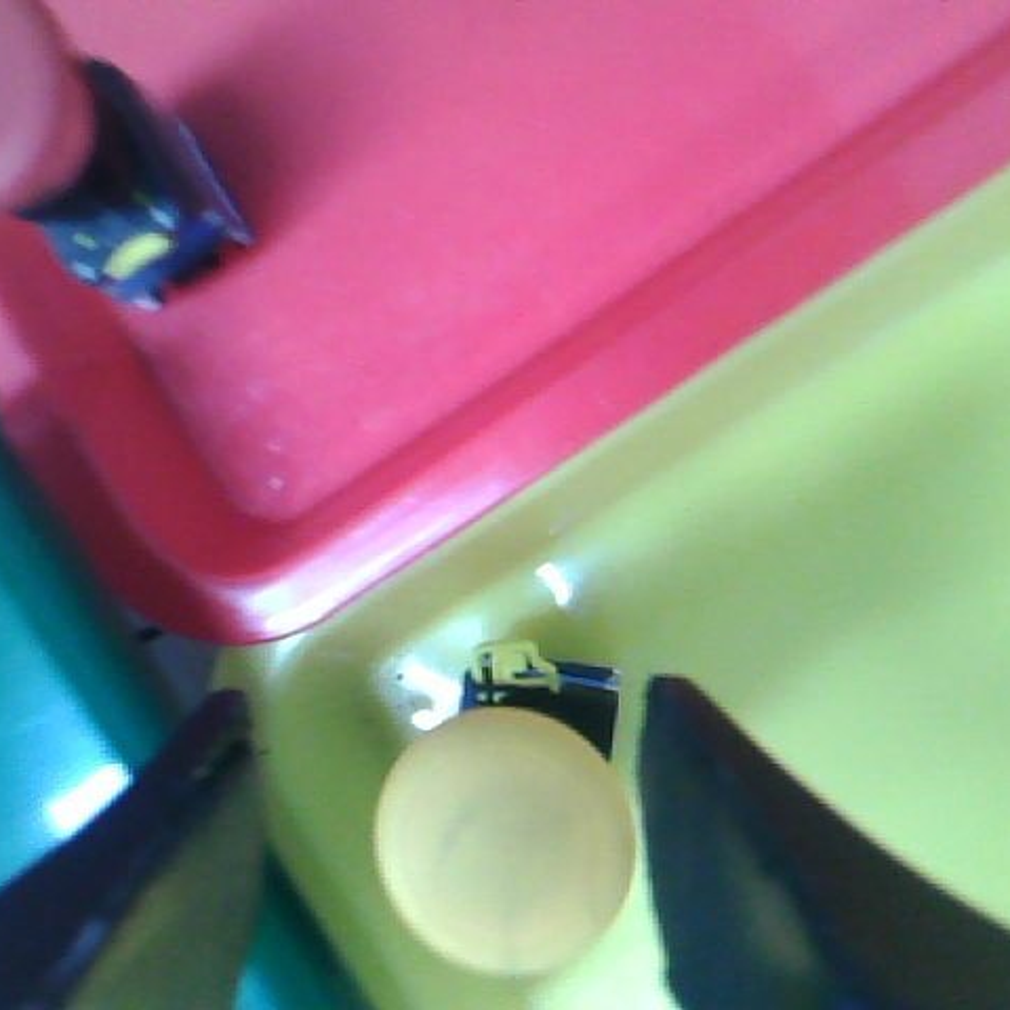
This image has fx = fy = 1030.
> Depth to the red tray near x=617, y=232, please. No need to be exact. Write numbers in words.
two hundred eighteen millimetres
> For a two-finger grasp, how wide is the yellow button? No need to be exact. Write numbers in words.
thirty-eight millimetres
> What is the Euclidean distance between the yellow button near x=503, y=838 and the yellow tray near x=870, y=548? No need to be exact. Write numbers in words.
one hundred five millimetres
